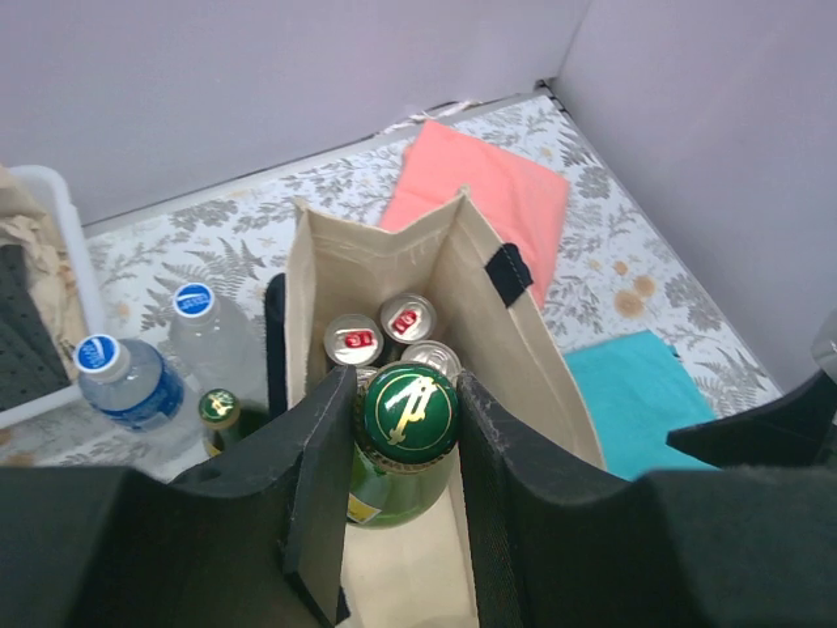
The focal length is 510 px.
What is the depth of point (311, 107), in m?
0.66
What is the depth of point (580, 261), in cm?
69.2
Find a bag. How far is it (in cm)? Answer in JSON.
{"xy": [408, 576], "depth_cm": 50.2}
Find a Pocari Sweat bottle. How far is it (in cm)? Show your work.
Position in the image: (213, 336)
Edges: (191, 368), (251, 326)
Size in the image = √((251 - 191)² + (368 - 326)²) = 73 px
True size ≈ 6.0 cm
Depth = focal length · true size / size in the image = 510 · 6.0 / 73 = 41.9 cm
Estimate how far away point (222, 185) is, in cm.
67.4
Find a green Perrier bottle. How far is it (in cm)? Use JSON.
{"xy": [408, 406], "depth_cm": 12.5}
